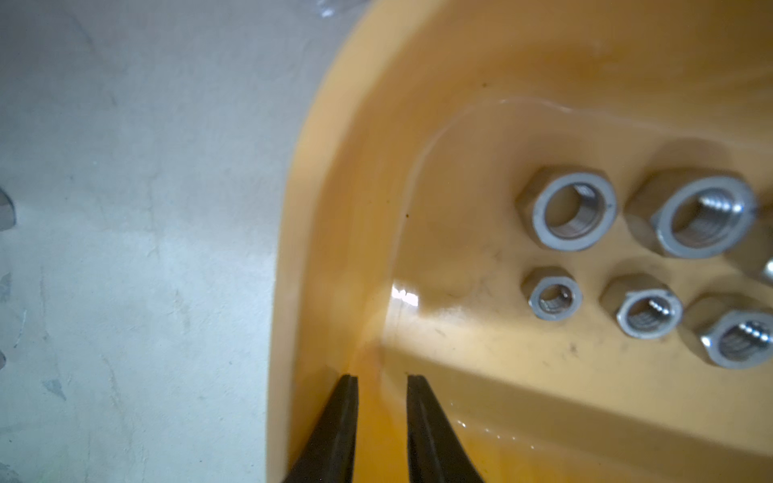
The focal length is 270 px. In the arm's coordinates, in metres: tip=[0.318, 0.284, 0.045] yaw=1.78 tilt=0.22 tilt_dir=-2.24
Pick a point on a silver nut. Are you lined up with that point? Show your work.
Silver nut: at (570, 235)
Where the gripper would land: (390, 351)
Offset right in the picture ≈ 0.059 m
Offset up in the picture ≈ 0.051 m
Picture right, in the arm's axes = (cos(yaw), sin(yaw)) = (cos(1.78), sin(1.78)) = (-0.208, 0.978)
Picture up, in the arm's axes = (-sin(yaw), cos(yaw)) = (-0.978, -0.208)
Move = offset right × picture right + offset up × picture up = 0.059 × (-0.208, 0.978) + 0.051 × (-0.978, -0.208) = (-0.062, 0.047) m
Target = tip + move = (0.318, 0.284) + (-0.062, 0.047) = (0.256, 0.331) m
Distance to move = √((-0.062)² + 0.047²) = 0.078 m
Lined up (within 0.02 m)? 0.078 ≥ 0.02, so no
